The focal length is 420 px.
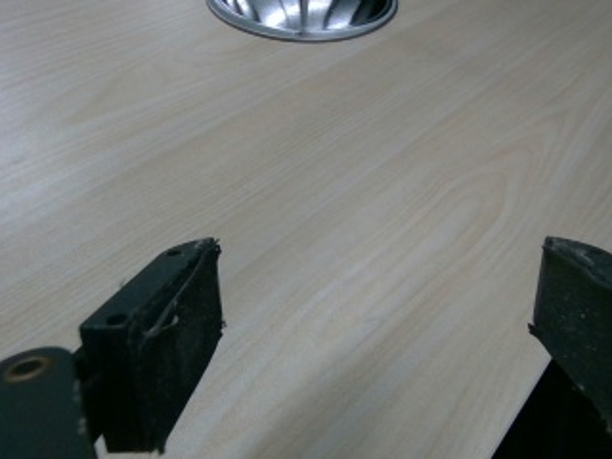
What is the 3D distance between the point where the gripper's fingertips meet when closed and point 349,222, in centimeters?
7.4

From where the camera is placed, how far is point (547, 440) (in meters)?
0.130

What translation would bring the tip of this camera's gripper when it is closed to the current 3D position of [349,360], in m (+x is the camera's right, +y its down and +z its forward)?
(-0.005, 0.039, 0.035)

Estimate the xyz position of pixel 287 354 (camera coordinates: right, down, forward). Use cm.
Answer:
(-0.6, 4.4, 14.9)

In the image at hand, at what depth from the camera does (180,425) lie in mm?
135

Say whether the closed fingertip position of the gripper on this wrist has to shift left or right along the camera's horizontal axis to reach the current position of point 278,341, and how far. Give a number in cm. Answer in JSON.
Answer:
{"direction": "left", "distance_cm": 3.0}

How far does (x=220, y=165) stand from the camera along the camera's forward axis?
0.207 metres

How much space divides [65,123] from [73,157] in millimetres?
28

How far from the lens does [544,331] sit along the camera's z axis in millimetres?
88

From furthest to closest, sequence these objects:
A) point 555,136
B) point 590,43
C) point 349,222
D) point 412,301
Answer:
point 590,43, point 555,136, point 349,222, point 412,301

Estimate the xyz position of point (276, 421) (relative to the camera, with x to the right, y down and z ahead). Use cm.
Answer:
(-0.9, 6.2, 13.5)

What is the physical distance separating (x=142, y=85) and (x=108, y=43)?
54mm

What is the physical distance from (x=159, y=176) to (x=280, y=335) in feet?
0.326

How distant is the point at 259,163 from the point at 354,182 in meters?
0.048

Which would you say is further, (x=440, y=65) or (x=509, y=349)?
(x=440, y=65)

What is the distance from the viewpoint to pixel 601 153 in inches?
8.58

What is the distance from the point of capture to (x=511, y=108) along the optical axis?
24.2 cm

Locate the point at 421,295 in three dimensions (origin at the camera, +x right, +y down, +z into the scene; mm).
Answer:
(47, 26, 163)

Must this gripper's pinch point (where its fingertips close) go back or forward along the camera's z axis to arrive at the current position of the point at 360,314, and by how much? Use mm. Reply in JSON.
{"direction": "forward", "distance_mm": 46}

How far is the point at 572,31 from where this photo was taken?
30.7 centimetres

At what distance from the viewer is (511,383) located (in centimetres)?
14.1

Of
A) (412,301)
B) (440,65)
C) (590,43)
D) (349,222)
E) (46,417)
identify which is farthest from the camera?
(590,43)

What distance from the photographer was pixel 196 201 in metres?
0.193

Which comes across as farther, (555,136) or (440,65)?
(440,65)

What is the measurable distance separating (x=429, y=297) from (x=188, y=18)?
0.257m

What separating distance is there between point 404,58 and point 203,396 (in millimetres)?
238

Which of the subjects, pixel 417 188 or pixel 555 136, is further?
pixel 555 136
